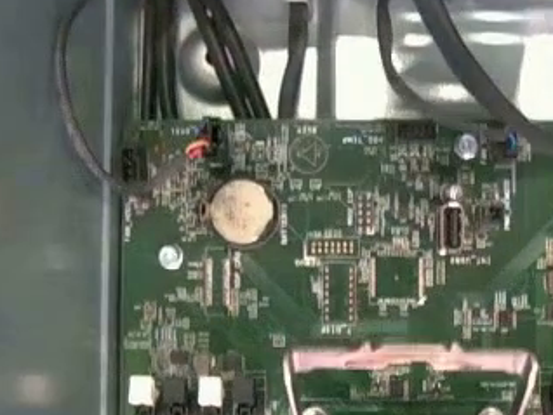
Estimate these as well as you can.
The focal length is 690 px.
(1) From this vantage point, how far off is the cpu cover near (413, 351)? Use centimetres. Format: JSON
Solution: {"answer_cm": 21.2}
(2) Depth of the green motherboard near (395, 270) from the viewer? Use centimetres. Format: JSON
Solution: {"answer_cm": 21.6}
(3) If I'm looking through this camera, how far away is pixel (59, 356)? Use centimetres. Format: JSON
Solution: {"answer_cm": 19.3}
